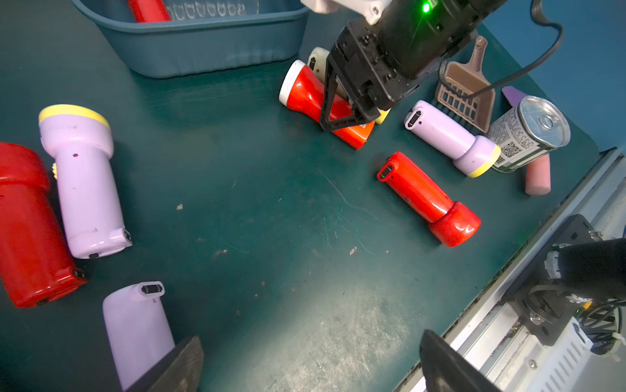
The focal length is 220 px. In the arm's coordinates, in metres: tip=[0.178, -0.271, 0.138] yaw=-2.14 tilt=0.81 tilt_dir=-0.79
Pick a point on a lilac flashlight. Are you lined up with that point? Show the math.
Lilac flashlight: pixel (474, 153)
Going straight down, the gripper lands at: (281, 302)
Gap right in the picture ≈ 0.228 m
Gap up in the picture ≈ 0.158 m
Picture right, in the arm's axes = (cos(yaw), sin(yaw)) = (cos(-2.14), sin(-2.14)) = (-0.539, -0.842)
Picture up, in the arm's axes = (-sin(yaw), cos(yaw)) = (0.842, -0.539)
Move = gap right × picture right + gap up × picture up = 0.228 × (-0.539, -0.842) + 0.158 × (0.842, -0.539) = (0.010, -0.277) m
Goal = tip + move = (0.178, -0.271) + (0.010, -0.277) = (0.188, -0.548) m
Length of the move = √(0.010² + (-0.277)²) = 0.277 m
Lined up (within 0.02 m)? 0.277 ≥ 0.02, so no
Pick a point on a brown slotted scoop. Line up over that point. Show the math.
Brown slotted scoop: pixel (466, 79)
Going straight down, the gripper lands at: (281, 302)
Gap right in the picture ≈ 0.270 m
Gap up in the picture ≈ 0.292 m
Picture right, in the arm's axes = (cos(yaw), sin(yaw)) = (cos(-2.14), sin(-2.14)) = (-0.539, -0.842)
Picture up, in the arm's axes = (-sin(yaw), cos(yaw)) = (0.842, -0.539)
Move = gap right × picture right + gap up × picture up = 0.270 × (-0.539, -0.842) + 0.292 × (0.842, -0.539) = (0.100, -0.385) m
Goal = tip + move = (0.178, -0.271) + (0.100, -0.385) = (0.278, -0.656) m
Length of the move = √(0.100² + (-0.385)²) = 0.398 m
Lined up to begin with (within 0.02 m)? 0.398 ≥ 0.02, so no
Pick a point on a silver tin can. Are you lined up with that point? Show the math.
Silver tin can: pixel (531, 129)
Going straight down, the gripper lands at: (281, 302)
Gap right in the picture ≈ 0.285 m
Gap up in the picture ≈ 0.178 m
Picture right, in the arm's axes = (cos(yaw), sin(yaw)) = (cos(-2.14), sin(-2.14)) = (-0.539, -0.842)
Picture up, in the arm's axes = (-sin(yaw), cos(yaw)) = (0.842, -0.539)
Move = gap right × picture right + gap up × picture up = 0.285 × (-0.539, -0.842) + 0.178 × (0.842, -0.539) = (-0.004, -0.336) m
Goal = tip + move = (0.178, -0.271) + (-0.004, -0.336) = (0.174, -0.607) m
Length of the move = √((-0.004)² + (-0.336)²) = 0.336 m
Lined up (within 0.02 m)? 0.336 ≥ 0.02, so no
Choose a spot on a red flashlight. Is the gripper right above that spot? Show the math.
Red flashlight: pixel (453, 221)
Going straight down, the gripper lands at: (281, 302)
Gap right in the picture ≈ 0.177 m
Gap up in the picture ≈ 0.075 m
Picture right, in the arm's axes = (cos(yaw), sin(yaw)) = (cos(-2.14), sin(-2.14)) = (-0.539, -0.842)
Picture up, in the arm's axes = (-sin(yaw), cos(yaw)) = (0.842, -0.539)
Move = gap right × picture right + gap up × picture up = 0.177 × (-0.539, -0.842) + 0.075 × (0.842, -0.539) = (-0.032, -0.189) m
Goal = tip + move = (0.178, -0.271) + (-0.032, -0.189) = (0.146, -0.460) m
Length of the move = √((-0.032)² + (-0.189)²) = 0.192 m
Lined up (within 0.02 m)? 0.192 ≥ 0.02, so no
